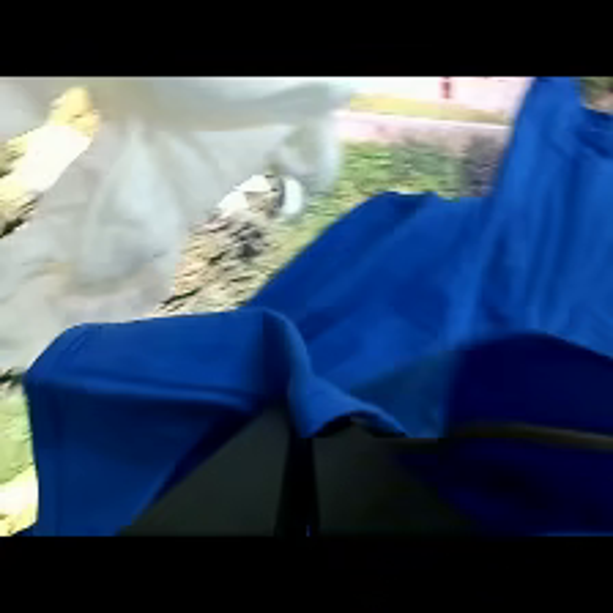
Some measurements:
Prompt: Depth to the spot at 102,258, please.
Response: 40.0 cm

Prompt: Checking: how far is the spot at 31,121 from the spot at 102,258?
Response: 9.2 cm

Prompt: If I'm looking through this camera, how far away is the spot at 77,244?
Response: 39.7 cm

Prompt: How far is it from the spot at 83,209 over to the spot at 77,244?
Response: 2.2 cm

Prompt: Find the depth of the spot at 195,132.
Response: 42.2 cm

